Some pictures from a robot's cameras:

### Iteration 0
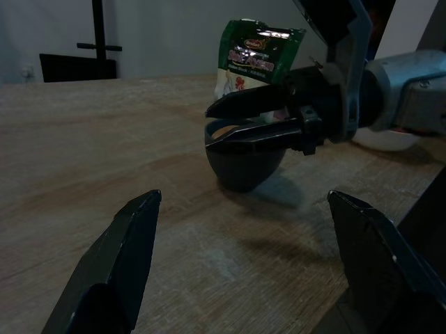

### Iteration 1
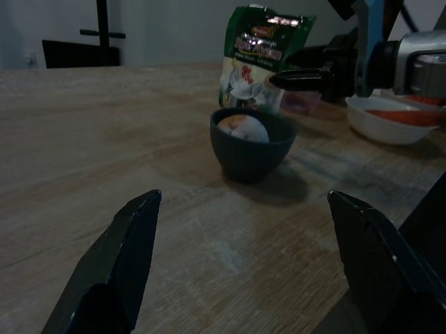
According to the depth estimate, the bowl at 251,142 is 27 cm from the camera.
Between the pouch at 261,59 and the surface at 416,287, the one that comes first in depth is the surface at 416,287.
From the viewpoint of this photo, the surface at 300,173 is 37 cm away.
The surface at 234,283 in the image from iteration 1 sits 21 cm from the camera.
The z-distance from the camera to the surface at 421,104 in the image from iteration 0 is 21 cm.
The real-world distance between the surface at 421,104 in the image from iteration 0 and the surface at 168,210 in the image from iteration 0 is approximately 24 cm.
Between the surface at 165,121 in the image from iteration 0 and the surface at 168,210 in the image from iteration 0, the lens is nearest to the surface at 168,210 in the image from iteration 0.
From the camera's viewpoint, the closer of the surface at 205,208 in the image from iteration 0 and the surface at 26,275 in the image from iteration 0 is the surface at 26,275 in the image from iteration 0.
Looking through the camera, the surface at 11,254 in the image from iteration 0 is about 21 cm away.
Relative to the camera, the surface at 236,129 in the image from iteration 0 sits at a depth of 22 cm.
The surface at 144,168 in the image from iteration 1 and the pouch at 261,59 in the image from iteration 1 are 27 cm apart.
